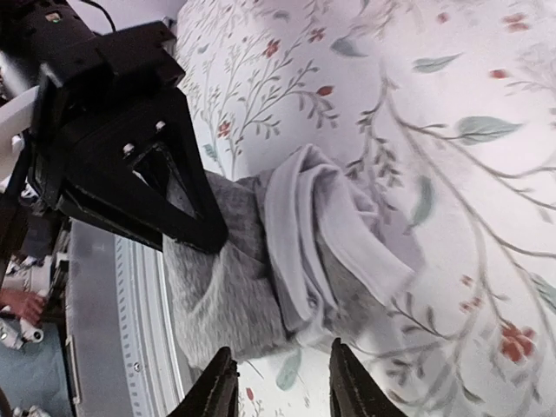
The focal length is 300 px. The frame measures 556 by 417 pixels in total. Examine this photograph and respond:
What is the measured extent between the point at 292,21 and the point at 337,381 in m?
0.24

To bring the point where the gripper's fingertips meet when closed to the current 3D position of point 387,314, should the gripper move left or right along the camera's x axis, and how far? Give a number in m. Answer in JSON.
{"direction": "right", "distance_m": 0.046}

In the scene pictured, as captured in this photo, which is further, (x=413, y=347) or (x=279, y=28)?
(x=279, y=28)

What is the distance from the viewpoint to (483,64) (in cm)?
10.7

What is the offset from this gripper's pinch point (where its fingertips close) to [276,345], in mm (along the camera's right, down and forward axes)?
(-3, 8, 27)

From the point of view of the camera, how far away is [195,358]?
0.12m

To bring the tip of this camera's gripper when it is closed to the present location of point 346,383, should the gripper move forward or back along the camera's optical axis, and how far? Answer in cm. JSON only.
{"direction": "back", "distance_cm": 2.2}

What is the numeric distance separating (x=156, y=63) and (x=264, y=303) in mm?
112

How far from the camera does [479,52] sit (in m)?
0.11

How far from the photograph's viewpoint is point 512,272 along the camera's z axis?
0.09 metres

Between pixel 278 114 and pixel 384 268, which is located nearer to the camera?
pixel 384 268

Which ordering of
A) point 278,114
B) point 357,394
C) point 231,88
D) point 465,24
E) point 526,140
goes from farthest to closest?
point 231,88 > point 278,114 > point 465,24 > point 526,140 > point 357,394

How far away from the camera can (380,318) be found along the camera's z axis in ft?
0.39

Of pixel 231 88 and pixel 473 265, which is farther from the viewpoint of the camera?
pixel 231 88

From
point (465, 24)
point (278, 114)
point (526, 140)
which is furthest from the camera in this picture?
point (278, 114)

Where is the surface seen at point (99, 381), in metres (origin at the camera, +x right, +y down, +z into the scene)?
(-0.277, 0.270, 0.343)

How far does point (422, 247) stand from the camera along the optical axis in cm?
11.4

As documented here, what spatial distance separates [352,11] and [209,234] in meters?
0.17

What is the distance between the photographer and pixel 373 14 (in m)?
0.16

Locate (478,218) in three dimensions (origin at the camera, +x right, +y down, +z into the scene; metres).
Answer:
(0.080, 0.005, 0.101)

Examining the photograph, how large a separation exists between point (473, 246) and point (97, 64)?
0.16m

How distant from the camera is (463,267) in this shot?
0.10m

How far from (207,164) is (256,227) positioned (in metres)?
0.11

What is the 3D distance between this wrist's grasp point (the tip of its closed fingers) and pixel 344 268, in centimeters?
4.5

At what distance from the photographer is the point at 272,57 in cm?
21.4

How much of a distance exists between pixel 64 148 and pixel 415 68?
16.5 cm

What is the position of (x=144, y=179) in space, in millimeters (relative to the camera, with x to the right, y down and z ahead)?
(-75, -15, 154)
